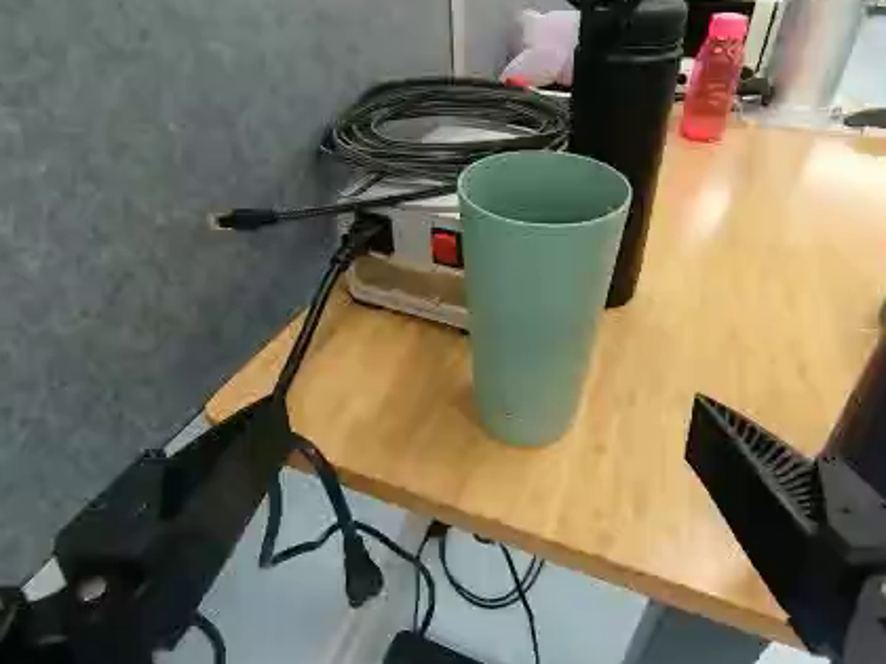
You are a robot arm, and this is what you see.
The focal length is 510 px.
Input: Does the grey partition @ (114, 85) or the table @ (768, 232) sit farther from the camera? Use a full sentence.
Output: Of the grey partition @ (114, 85) and the table @ (768, 232), the one with the larger depth is the table.
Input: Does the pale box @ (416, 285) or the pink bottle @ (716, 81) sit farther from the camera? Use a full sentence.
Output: Of the pale box @ (416, 285) and the pink bottle @ (716, 81), the one with the larger depth is the pink bottle.
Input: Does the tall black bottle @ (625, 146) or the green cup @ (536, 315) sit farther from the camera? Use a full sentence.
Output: Of the tall black bottle @ (625, 146) and the green cup @ (536, 315), the one with the larger depth is the tall black bottle.
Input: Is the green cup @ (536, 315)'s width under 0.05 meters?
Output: No.
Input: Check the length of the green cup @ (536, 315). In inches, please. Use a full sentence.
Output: The length of the green cup @ (536, 315) is about 7.2 inches.
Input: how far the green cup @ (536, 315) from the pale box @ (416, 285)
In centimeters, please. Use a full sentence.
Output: The distance separating the green cup @ (536, 315) and the pale box @ (416, 285) is roughly 17.6 centimeters.
